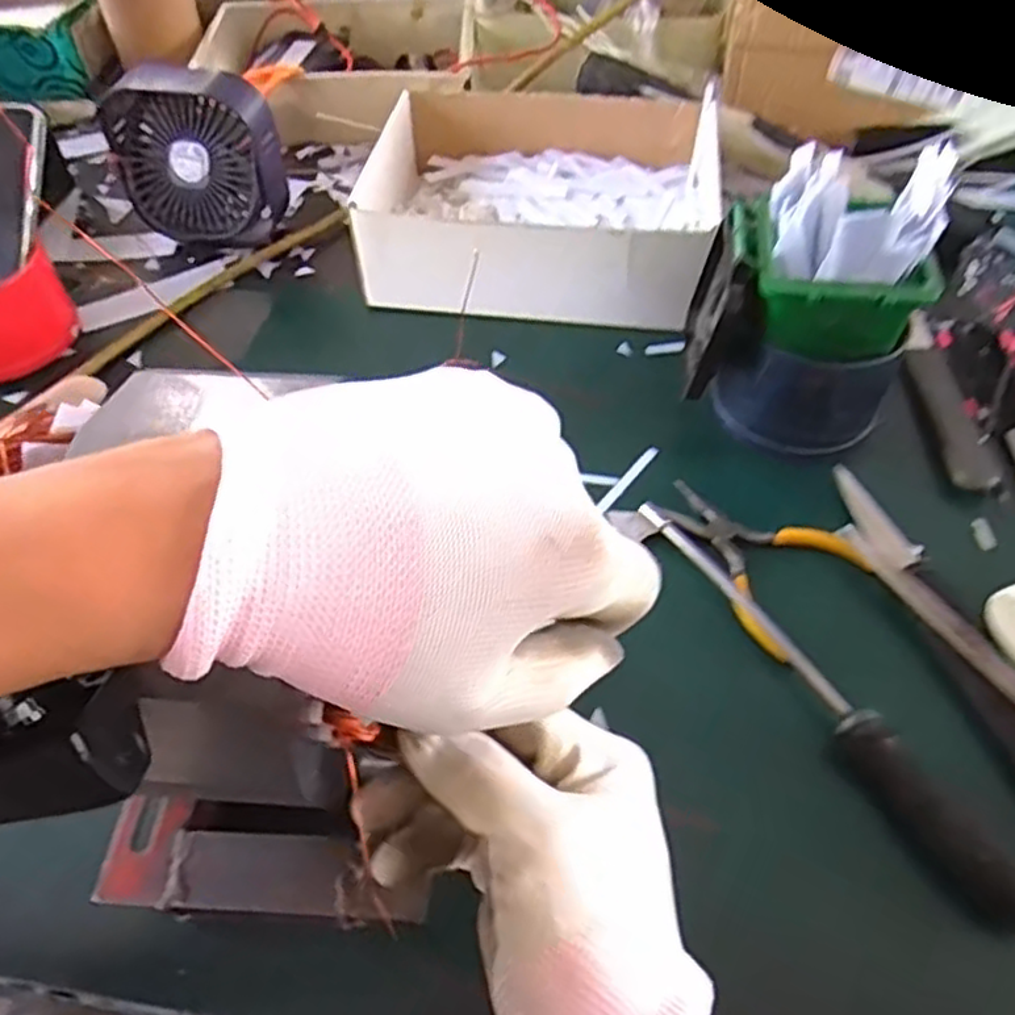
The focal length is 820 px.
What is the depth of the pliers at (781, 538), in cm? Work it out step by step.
Opposite edges: (660, 508), (871, 572)
Physical span across the line of sight ~ 12.1 cm
Span in pixels = sqrt((871 - 660)**2 + (572 - 508)**2) = 220 px
Distance from the camera = focal length * physical span / span in pixels = 820 * 12.1 / 220 = 45.1 cm
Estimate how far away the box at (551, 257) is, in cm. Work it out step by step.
Opposite edges: (348, 208), (720, 208)
Physical span across the line of sight ~ 27.2 cm
Span in pixels = 720 - 348 = 372 px
Distance from the camera = focal length * physical span / span in pixels = 820 * 27.2 / 372 = 60.0 cm
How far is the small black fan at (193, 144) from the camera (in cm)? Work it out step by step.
Opposite edges: (108, 145), (281, 145)
Physical span across the line of sight ~ 13.0 cm
Span in pixels = 281 - 108 = 173 px
Distance from the camera = focal length * physical span / span in pixels = 820 * 13.0 / 173 = 61.6 cm
